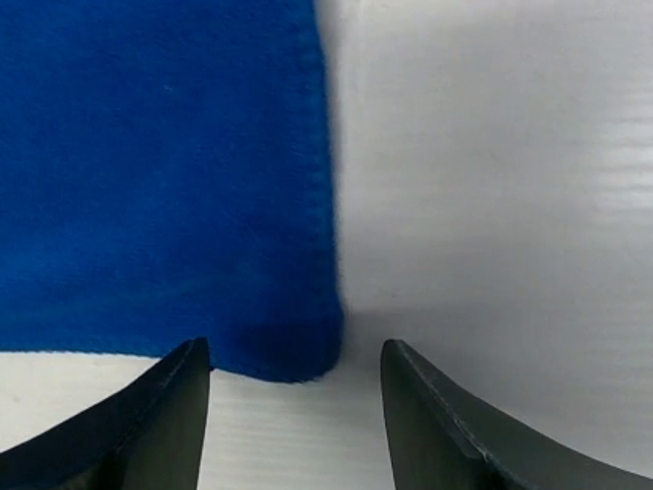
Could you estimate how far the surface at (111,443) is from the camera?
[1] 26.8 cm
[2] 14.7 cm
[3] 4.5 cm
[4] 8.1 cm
[4]
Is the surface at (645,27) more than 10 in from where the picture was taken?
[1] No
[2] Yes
[1]
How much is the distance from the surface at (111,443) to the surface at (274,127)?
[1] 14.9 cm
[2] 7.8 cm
[2]
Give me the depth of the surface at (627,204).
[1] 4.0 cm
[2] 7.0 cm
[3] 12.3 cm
[3]
